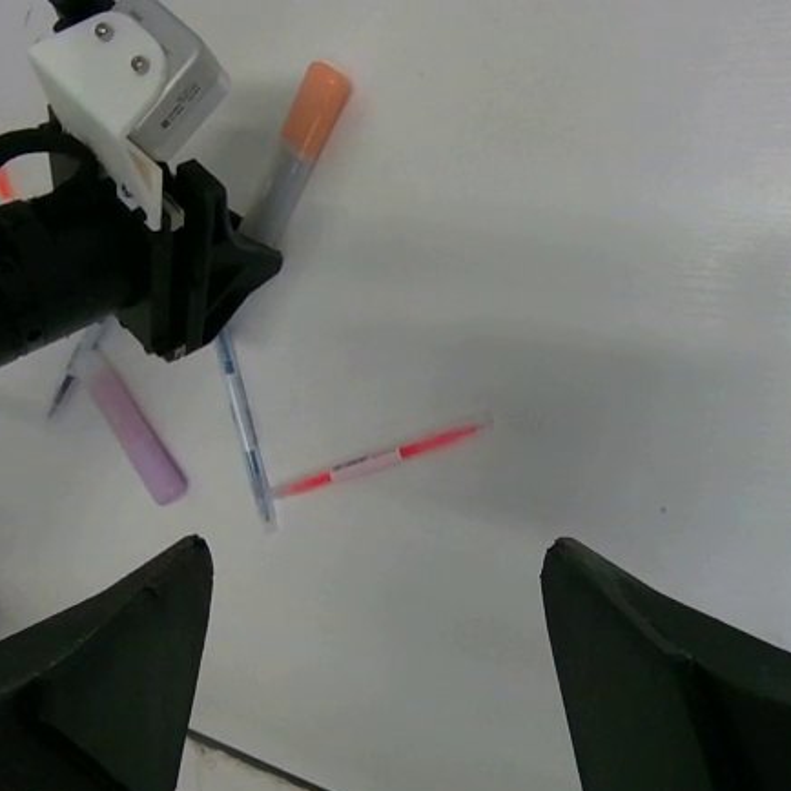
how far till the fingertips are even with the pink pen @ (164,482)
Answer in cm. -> 21.5
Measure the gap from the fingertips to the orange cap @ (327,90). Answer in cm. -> 29.7
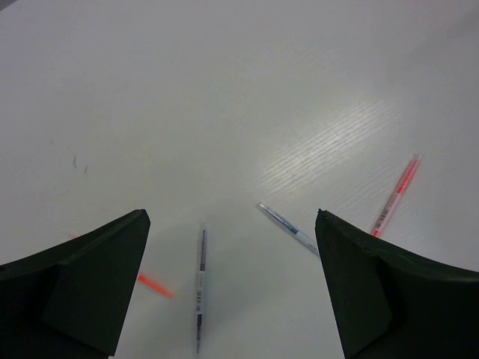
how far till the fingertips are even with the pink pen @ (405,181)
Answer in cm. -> 12.9
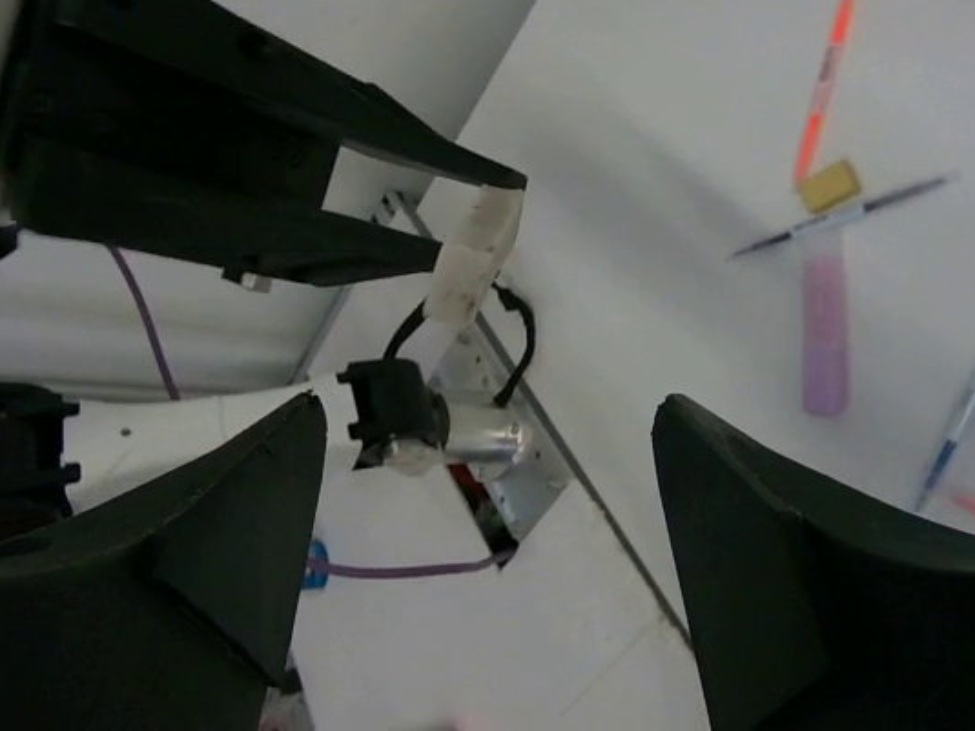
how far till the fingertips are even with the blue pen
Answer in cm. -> 13.4
